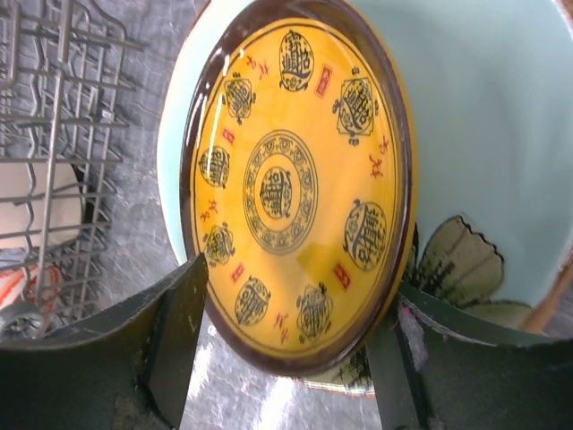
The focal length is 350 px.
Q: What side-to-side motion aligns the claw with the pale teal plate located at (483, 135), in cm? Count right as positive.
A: 7.0
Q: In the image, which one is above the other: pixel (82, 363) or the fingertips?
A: the fingertips
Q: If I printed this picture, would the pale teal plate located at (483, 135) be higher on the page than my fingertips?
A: yes
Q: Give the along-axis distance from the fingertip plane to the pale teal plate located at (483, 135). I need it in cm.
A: 1.6
